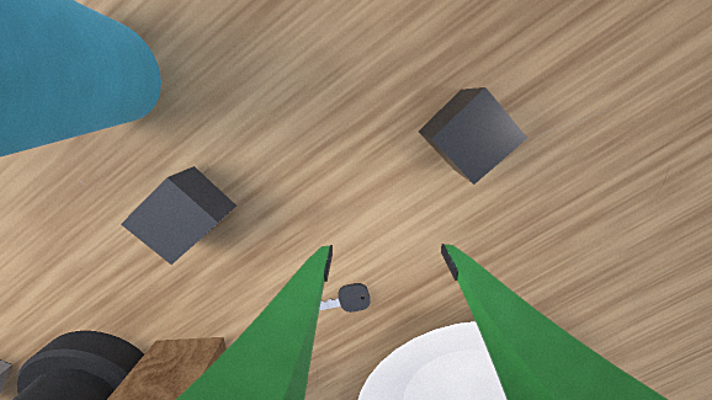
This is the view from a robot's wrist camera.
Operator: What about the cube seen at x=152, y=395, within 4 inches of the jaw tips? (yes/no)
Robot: No.
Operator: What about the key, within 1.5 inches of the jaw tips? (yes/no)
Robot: No.
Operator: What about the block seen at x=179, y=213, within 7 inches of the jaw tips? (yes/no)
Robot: Yes.
